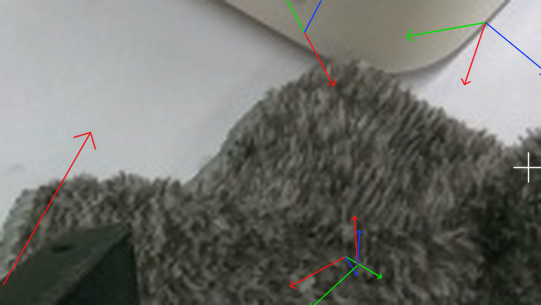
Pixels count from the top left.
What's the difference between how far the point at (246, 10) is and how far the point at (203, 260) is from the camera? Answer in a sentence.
The point at (246, 10) is farther by 8.6cm.
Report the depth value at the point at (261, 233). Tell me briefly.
14.0cm, roughly.
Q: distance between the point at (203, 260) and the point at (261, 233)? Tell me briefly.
1.4cm
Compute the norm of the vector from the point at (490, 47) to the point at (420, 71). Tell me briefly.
About 2.7cm.
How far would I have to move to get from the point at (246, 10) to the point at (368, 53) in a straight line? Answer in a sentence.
They're about 4.6cm apart.
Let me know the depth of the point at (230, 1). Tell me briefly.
22.1cm, roughly.
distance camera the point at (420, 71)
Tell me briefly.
Around 21.3cm.
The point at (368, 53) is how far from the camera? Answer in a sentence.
I'd estimate 19.5cm.
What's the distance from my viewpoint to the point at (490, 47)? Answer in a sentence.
That's 21.8cm.
